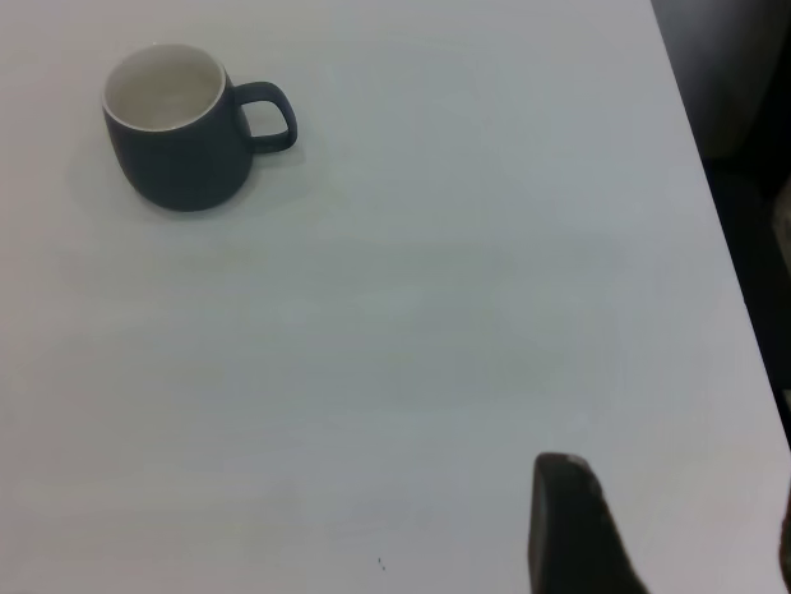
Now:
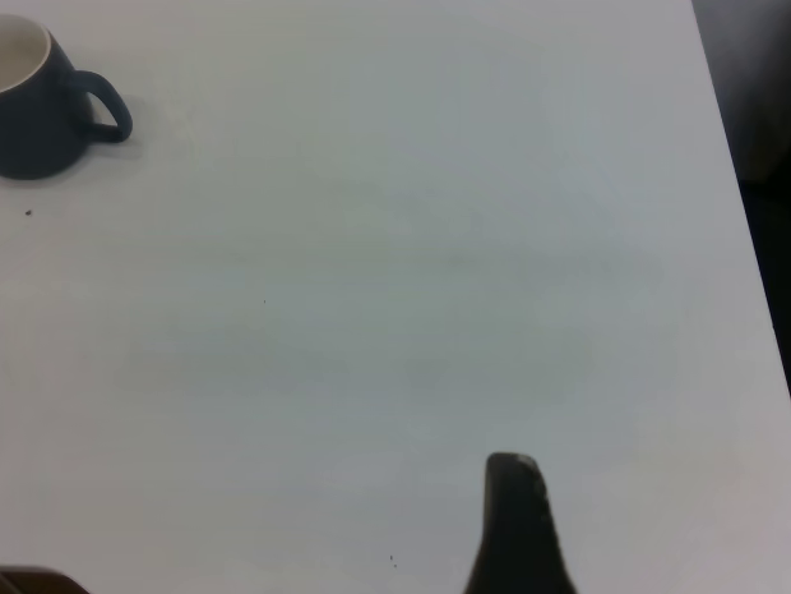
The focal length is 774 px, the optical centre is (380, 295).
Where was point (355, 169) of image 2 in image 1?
[318, 173]
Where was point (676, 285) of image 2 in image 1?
[646, 270]
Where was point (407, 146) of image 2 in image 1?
[370, 147]
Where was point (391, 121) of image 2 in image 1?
[352, 123]
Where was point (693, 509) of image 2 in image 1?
[675, 494]
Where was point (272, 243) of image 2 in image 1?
[238, 254]
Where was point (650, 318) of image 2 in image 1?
[622, 306]
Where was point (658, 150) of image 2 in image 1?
[621, 135]
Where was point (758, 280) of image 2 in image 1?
[727, 260]
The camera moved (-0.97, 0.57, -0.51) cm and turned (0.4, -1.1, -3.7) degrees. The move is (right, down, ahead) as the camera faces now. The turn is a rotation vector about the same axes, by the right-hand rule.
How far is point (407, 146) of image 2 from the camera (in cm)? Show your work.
In image 1: (370, 147)
Lens distortion: small
Without the rotation = (370, 147) rotated by (-0.4, 1.1, 3.7) degrees = (394, 153)
Disparity in x = 394 - 407 = -13 px
Pixels from centre = 394 - 380 = 14 px
Depth = (focal length * move right - pixels from centre * move ahead) / disparity = (774 * (-0.97) - 14 * (-0.51)) / (-13) = (-750.78 - (-7.14)) / (-13) = -743.64 / (-13) = 57.2 cm
